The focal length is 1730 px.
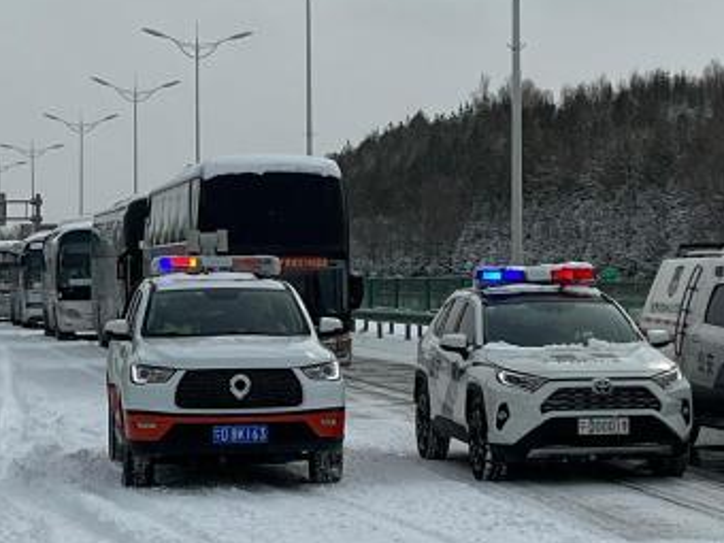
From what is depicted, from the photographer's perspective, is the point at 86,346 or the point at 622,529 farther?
the point at 86,346

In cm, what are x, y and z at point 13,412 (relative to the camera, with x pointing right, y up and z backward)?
(-438, -177, -2211)

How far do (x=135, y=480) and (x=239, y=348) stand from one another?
1.36 m

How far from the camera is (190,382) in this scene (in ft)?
45.3

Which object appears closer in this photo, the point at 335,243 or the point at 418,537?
the point at 418,537

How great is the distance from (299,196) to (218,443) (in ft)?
53.6

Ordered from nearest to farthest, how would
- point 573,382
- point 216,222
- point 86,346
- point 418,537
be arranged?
point 418,537
point 573,382
point 216,222
point 86,346

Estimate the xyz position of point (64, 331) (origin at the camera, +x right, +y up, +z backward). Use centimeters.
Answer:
(-857, -172, -5052)

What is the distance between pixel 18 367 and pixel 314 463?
20.6m

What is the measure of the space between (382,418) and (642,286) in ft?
46.4

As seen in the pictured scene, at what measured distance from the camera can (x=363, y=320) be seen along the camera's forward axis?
183 feet

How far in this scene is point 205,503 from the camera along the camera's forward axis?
1312 cm

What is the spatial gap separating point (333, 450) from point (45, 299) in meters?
40.6

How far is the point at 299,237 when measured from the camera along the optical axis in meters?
29.7

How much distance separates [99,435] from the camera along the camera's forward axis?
740 inches

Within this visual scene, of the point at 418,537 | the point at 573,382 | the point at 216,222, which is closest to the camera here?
the point at 418,537

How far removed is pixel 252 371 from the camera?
13.9 m

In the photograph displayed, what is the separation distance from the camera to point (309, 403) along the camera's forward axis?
13.9 meters

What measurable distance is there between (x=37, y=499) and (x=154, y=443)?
1.01m

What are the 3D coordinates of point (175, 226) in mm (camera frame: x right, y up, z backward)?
(-3479, 839, -32557)

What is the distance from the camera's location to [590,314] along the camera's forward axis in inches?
609

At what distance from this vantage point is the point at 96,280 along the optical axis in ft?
155

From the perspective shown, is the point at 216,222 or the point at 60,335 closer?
the point at 216,222
